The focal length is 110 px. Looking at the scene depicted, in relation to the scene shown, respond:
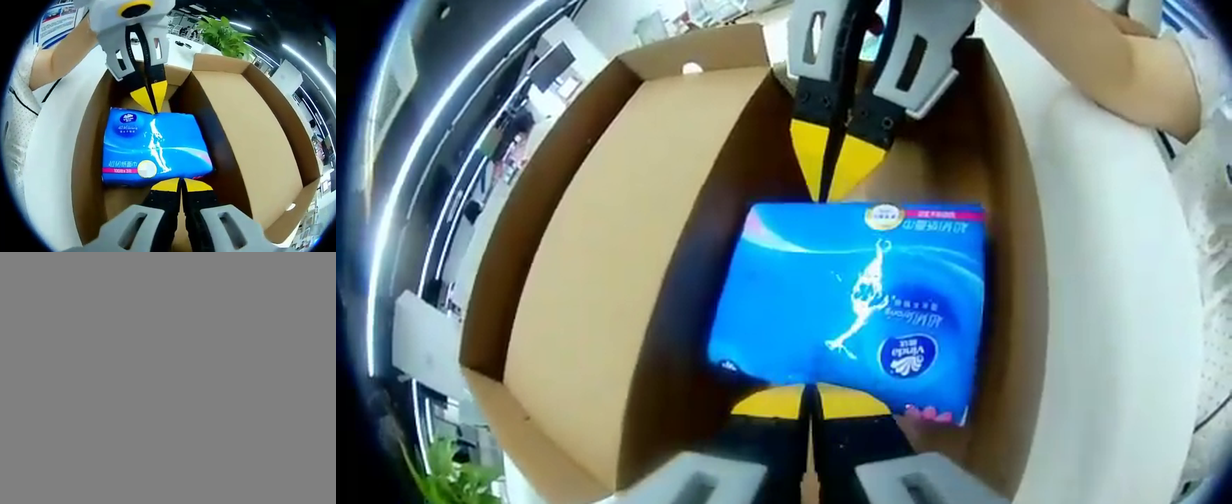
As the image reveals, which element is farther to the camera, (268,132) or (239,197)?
(268,132)

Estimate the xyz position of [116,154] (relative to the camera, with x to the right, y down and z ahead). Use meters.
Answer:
(-0.055, 0.030, 0.107)

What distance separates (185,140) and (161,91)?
68 millimetres

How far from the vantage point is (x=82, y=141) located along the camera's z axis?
0.285ft

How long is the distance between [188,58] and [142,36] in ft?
1.84

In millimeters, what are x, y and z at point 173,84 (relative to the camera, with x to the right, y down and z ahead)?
(10, -84, 222)

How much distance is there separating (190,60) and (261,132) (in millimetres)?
561

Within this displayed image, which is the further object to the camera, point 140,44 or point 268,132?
point 140,44

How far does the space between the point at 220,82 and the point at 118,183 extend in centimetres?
22.2

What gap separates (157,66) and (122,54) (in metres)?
0.04

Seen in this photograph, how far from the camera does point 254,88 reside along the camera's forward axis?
188 mm

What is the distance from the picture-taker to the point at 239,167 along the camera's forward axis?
9.6 cm

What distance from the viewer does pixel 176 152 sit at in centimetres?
12.4

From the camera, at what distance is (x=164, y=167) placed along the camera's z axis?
0.11 m

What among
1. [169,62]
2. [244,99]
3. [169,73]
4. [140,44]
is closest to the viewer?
[244,99]

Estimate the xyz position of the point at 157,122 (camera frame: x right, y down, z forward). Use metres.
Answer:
(-0.013, -0.004, 0.143)

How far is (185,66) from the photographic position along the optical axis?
457 millimetres

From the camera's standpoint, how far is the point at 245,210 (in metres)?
0.07

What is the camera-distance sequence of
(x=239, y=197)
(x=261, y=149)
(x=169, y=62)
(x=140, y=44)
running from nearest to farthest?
(x=239, y=197) → (x=261, y=149) → (x=169, y=62) → (x=140, y=44)

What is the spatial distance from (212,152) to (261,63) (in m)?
6.22

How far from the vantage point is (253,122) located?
0.435ft

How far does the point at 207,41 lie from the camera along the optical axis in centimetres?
46.1

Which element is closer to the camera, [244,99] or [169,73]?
[244,99]
